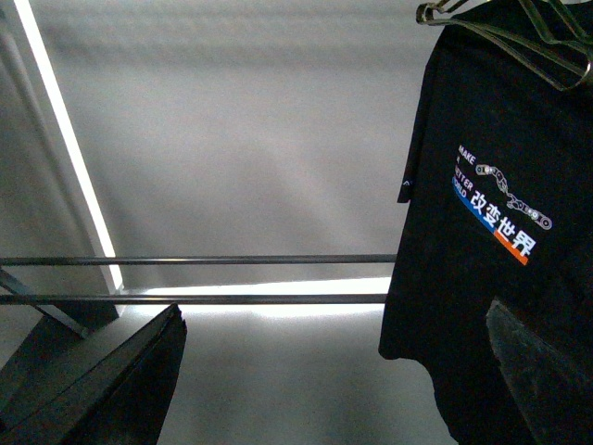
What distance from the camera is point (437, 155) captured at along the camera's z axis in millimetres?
642

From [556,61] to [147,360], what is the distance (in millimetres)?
402

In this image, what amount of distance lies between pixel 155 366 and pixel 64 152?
1582mm

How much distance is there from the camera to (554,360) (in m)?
0.08

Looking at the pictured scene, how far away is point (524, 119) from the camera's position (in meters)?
0.46

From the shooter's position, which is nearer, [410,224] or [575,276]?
[575,276]

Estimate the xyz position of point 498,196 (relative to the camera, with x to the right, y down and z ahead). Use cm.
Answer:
(29.2, -4.5, 53.0)

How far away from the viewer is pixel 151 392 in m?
0.09

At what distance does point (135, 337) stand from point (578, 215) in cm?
46.4

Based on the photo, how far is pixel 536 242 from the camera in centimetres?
46.3

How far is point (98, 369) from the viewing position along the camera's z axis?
0.07 meters

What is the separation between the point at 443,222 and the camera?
26.97 inches

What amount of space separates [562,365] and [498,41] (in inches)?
17.35

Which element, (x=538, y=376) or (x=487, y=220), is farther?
(x=487, y=220)

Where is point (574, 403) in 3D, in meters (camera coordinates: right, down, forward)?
(0.055, 0.035, 0.072)

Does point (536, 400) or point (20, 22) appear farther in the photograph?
point (20, 22)

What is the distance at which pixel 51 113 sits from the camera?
1.30 meters
